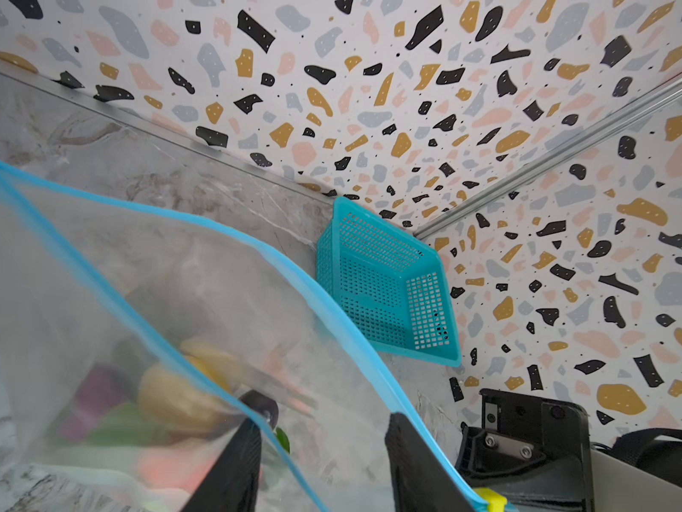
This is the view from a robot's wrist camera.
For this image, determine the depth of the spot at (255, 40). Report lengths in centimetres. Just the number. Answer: 41.2
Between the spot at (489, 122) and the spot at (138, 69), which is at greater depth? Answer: spot at (489, 122)
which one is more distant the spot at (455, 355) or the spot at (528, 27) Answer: spot at (455, 355)
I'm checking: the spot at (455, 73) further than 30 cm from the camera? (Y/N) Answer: Y.
